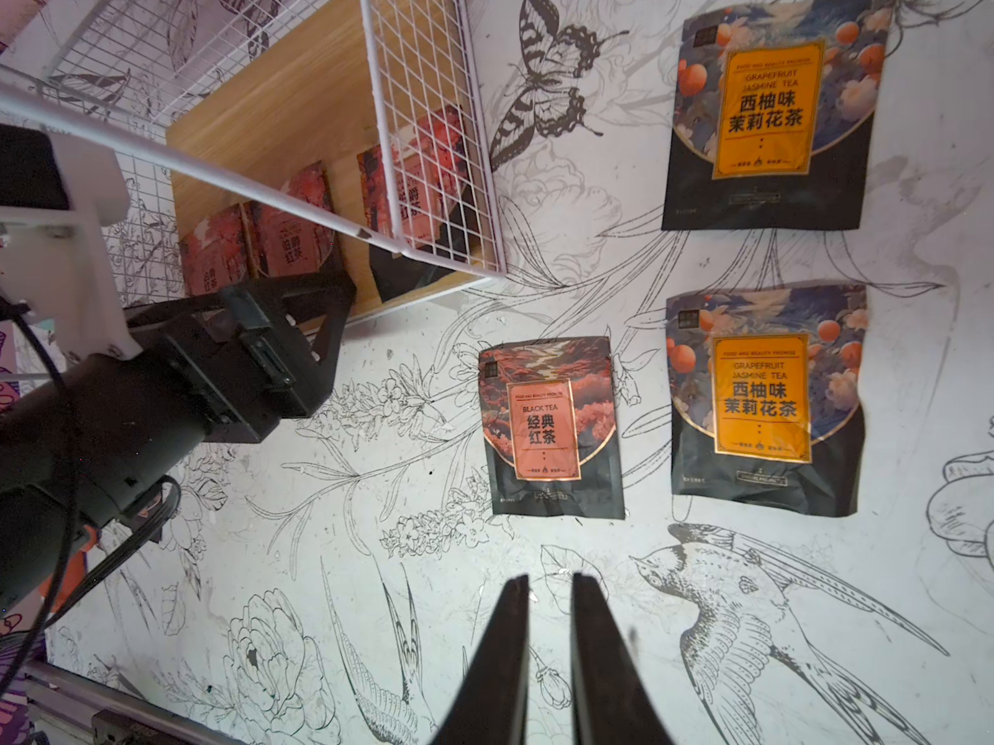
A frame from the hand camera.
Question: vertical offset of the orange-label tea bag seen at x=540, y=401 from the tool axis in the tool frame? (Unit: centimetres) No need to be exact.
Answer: Shift 3 centimetres down.

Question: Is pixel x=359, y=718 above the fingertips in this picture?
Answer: No.

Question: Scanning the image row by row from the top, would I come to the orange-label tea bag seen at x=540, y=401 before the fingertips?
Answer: Yes.

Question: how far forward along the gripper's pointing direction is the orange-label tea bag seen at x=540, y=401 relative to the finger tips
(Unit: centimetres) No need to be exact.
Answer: About 13 centimetres, forward only.

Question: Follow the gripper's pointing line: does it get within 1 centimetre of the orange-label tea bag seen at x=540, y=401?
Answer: No

